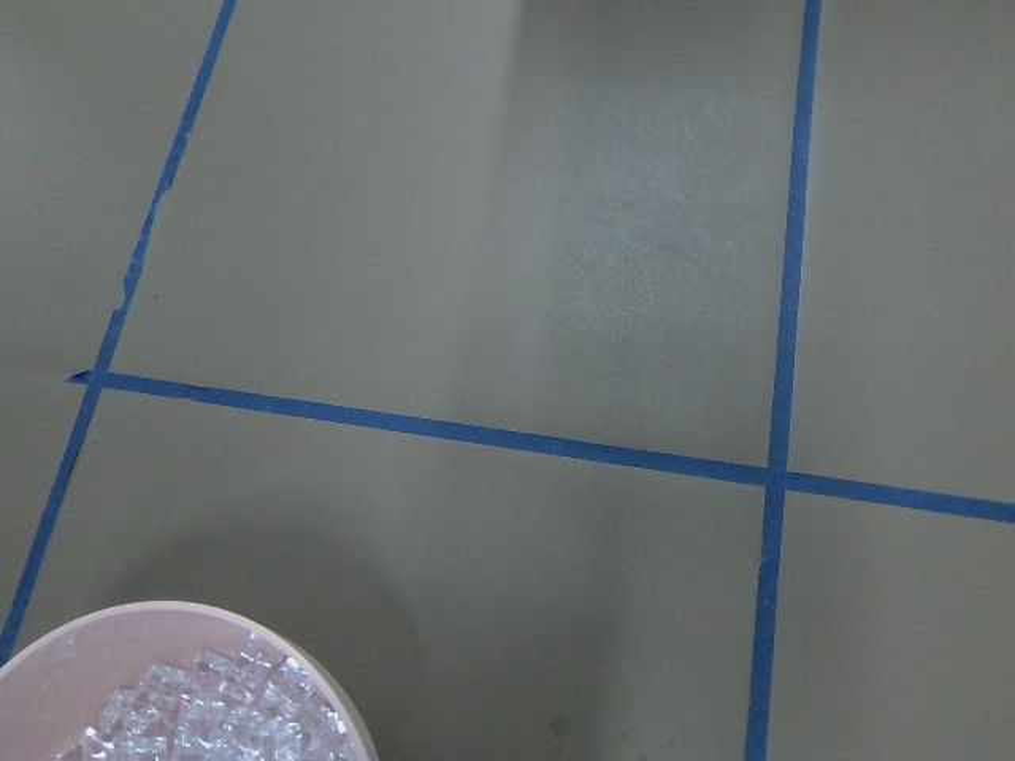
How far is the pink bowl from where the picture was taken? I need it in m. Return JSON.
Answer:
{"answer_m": 0.335}
